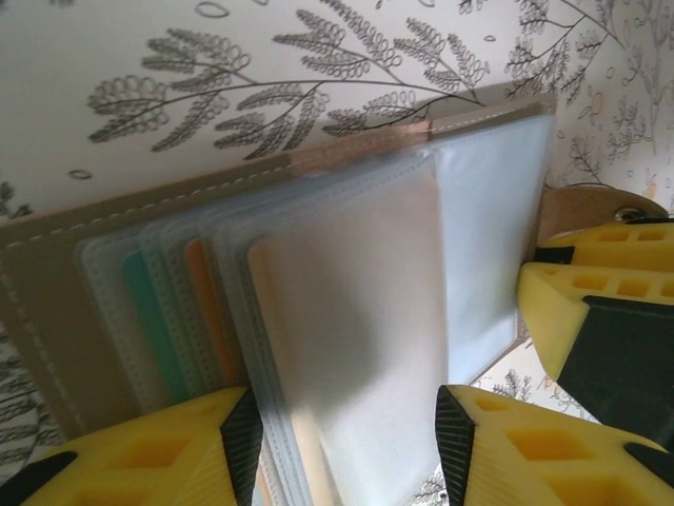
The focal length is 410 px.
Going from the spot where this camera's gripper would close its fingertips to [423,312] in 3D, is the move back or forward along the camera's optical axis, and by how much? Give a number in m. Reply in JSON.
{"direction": "forward", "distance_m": 0.028}

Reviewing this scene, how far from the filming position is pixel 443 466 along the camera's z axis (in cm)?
8.9

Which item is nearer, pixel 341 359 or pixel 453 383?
pixel 341 359

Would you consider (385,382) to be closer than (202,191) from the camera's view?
No

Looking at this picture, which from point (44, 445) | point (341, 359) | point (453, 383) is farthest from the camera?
point (453, 383)

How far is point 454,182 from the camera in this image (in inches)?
4.62

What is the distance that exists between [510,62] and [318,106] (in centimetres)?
7.5

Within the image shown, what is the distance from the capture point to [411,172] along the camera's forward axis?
104 mm

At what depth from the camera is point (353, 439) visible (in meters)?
0.116

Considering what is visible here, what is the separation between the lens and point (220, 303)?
0.280 ft

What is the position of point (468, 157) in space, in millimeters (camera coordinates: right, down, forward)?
(37, -28, 118)

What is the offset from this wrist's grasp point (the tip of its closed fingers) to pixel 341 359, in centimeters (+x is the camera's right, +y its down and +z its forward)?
(-0.2, -0.7, 1.0)

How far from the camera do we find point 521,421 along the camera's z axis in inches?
2.75

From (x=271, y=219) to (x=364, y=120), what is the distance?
0.041 meters

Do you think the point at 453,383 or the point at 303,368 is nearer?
the point at 303,368

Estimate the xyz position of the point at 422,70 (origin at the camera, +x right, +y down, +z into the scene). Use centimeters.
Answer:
(2.2, -5.0, 11.2)

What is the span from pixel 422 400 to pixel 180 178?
103 millimetres

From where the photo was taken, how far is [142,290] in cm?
7.9

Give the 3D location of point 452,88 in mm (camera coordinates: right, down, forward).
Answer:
(33, -49, 120)

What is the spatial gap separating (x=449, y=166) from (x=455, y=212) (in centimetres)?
1.5

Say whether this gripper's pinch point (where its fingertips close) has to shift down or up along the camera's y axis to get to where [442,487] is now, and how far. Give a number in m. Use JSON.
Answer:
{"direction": "down", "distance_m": 0.068}

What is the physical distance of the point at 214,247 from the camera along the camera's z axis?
0.079 meters

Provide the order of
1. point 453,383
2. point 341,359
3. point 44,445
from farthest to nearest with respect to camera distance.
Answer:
point 453,383 > point 341,359 > point 44,445

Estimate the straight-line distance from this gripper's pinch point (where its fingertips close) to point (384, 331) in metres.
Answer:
0.025

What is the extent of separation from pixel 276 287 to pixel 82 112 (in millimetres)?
47

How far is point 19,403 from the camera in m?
0.076

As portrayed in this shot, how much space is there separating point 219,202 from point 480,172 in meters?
0.079
